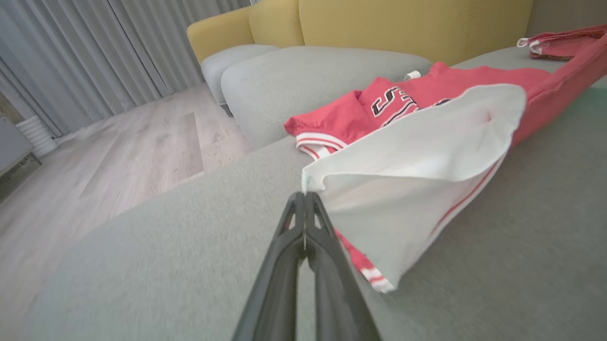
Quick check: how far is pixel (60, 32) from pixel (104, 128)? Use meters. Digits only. 1.1
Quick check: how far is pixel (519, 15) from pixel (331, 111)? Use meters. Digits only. 0.8
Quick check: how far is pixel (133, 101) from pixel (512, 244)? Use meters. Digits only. 3.7
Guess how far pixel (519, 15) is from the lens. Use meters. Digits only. 0.6
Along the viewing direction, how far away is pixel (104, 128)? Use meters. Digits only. 2.5
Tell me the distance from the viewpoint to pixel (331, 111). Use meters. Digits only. 0.3
